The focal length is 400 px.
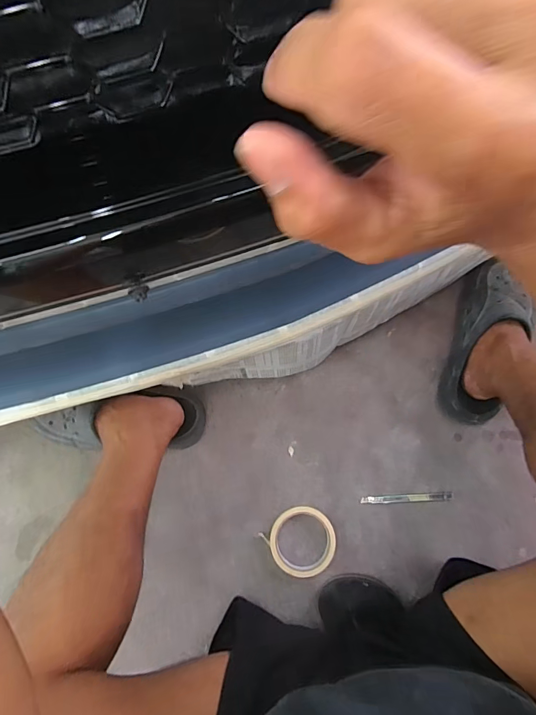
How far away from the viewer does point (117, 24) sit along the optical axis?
0.183 meters

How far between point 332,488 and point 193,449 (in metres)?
0.234

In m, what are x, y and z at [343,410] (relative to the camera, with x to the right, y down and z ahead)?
(0.124, 0.088, 0.662)

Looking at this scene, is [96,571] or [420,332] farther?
[420,332]

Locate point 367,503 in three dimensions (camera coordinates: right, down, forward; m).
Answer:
(0.157, 0.230, 0.630)

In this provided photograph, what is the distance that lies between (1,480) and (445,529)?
2.321ft

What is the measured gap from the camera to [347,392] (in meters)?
0.667

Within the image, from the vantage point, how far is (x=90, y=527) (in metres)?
0.465

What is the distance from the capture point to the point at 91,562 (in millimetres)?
439

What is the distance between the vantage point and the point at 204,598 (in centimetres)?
59.8

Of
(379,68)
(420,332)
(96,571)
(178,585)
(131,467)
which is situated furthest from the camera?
(420,332)

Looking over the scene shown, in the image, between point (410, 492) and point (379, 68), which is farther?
point (410, 492)

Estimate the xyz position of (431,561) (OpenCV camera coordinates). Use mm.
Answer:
(245, 306, 600)

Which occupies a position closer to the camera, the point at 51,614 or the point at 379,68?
the point at 379,68

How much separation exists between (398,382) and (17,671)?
0.589 metres

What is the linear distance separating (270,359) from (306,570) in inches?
12.43

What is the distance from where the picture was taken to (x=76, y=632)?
397 mm

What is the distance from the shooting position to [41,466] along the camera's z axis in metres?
0.656

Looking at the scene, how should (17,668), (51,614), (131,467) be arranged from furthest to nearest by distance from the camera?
1. (131,467)
2. (51,614)
3. (17,668)

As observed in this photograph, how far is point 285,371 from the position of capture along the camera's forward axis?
0.625m

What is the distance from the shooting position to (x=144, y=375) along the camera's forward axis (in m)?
0.482

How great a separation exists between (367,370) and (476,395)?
0.171 m

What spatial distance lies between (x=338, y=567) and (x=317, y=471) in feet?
0.468
